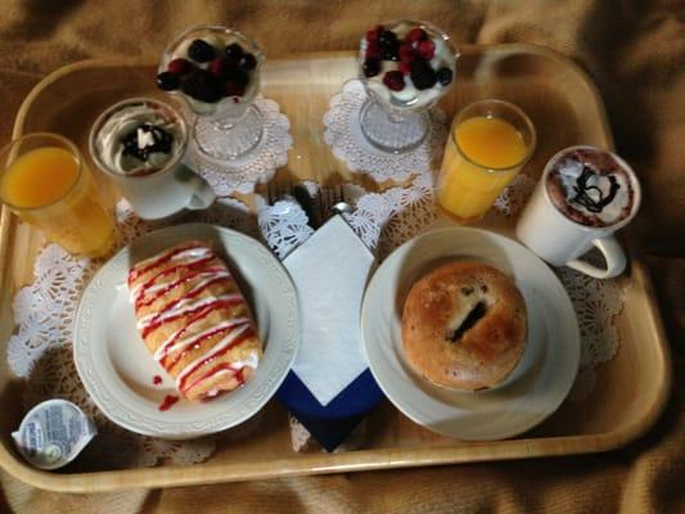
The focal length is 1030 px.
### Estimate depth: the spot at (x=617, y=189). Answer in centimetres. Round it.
around 81 cm

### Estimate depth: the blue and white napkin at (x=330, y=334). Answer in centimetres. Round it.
around 83 cm

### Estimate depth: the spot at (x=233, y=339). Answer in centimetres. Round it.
around 79 cm

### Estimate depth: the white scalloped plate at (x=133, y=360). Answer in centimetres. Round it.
around 82 cm

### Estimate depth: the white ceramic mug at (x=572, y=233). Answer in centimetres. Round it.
around 81 cm

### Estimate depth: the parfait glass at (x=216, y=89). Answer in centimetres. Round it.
around 83 cm

